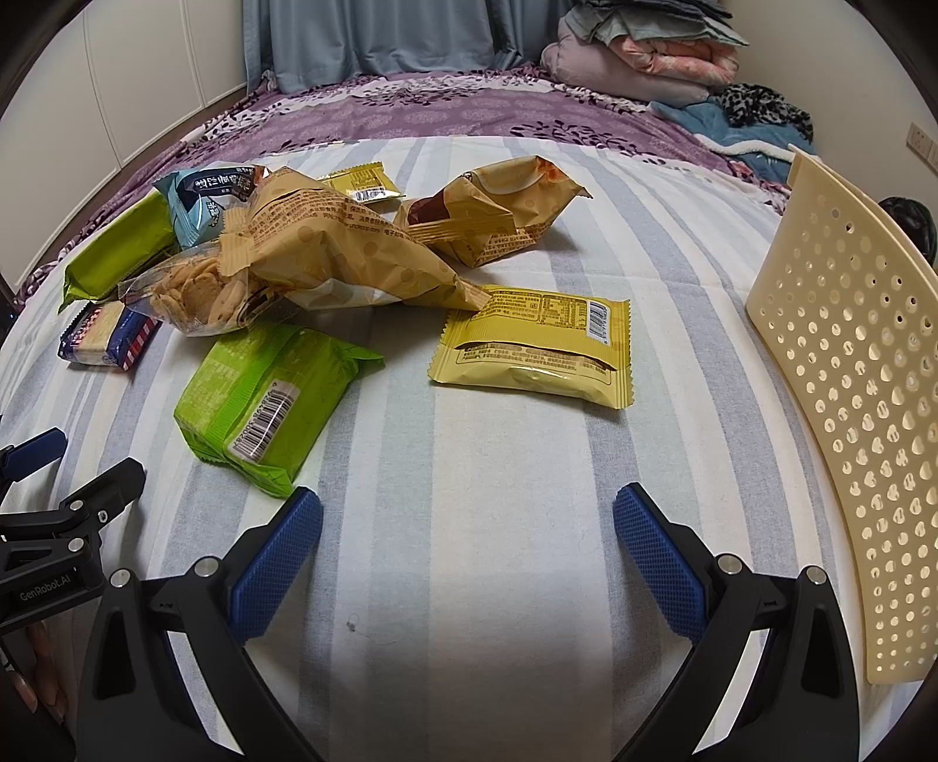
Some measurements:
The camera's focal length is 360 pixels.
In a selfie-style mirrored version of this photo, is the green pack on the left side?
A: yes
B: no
B
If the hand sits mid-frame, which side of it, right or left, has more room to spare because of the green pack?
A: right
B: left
A
